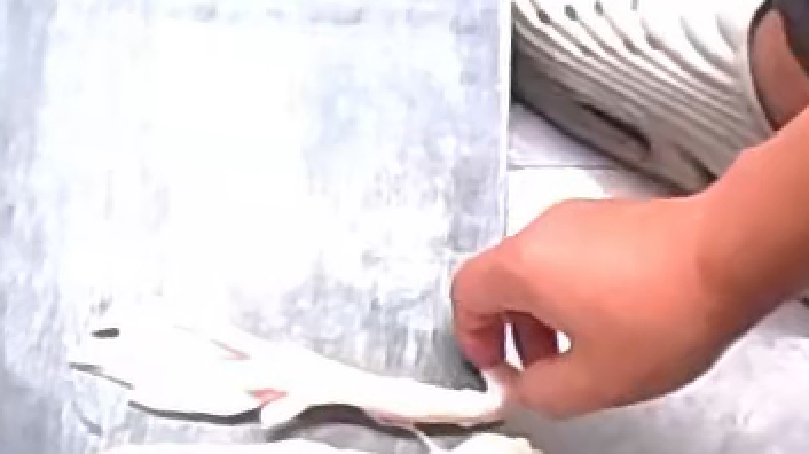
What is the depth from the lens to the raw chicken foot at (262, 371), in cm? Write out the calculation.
Opposite edges: (73, 349), (499, 419)
Real size across the line of sight ~ 17.7 cm
Size in the image = sqrt((499 - 73)**2 + (419 - 349)**2) = 432 px
Focal length ~ 1340 px
Distance from the camera = focal length * real size / size in the image = 1340 * 17.7 / 432 = 54.9 cm
